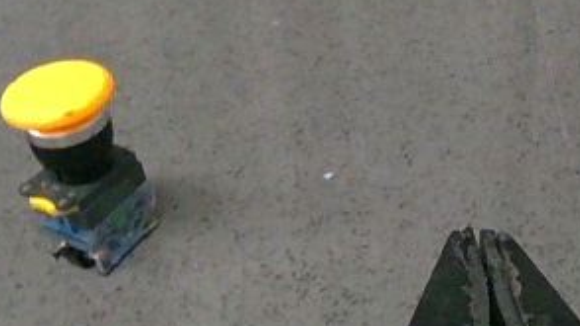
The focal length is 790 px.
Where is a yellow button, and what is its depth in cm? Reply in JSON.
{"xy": [56, 97], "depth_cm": 28.0}
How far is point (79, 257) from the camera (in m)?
0.311
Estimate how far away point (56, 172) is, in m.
0.290
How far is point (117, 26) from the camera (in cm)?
47.7
